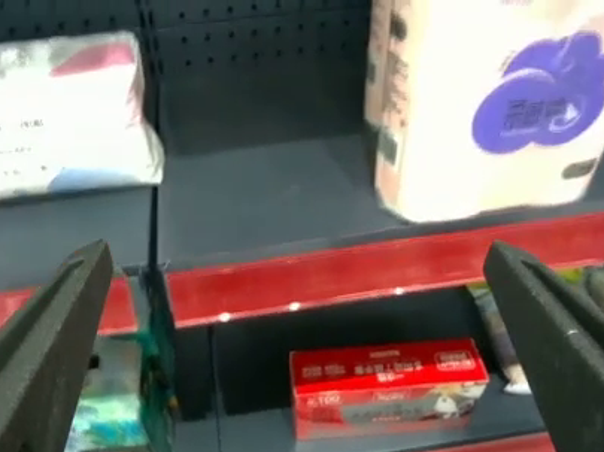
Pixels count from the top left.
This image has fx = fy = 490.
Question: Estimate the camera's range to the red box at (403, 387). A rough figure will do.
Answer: 0.59 m.

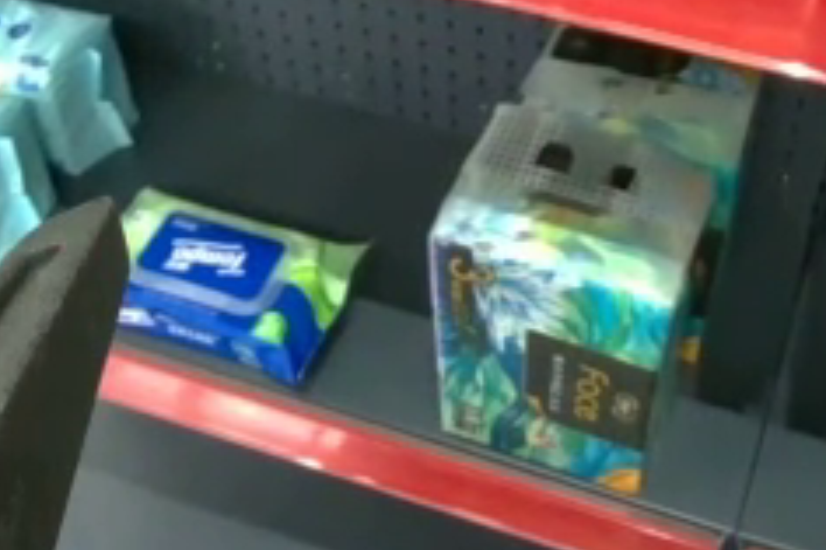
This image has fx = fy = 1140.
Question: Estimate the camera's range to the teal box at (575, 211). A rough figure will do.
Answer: 0.61 m.

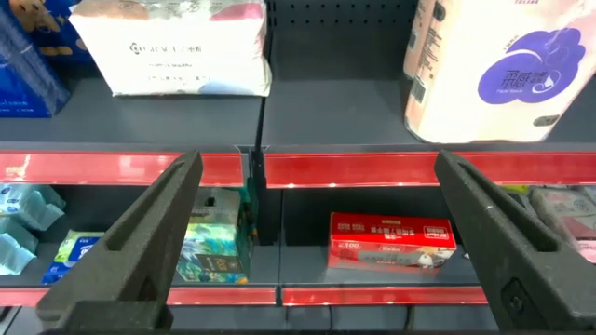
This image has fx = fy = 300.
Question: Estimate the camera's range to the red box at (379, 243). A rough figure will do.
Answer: 0.58 m.

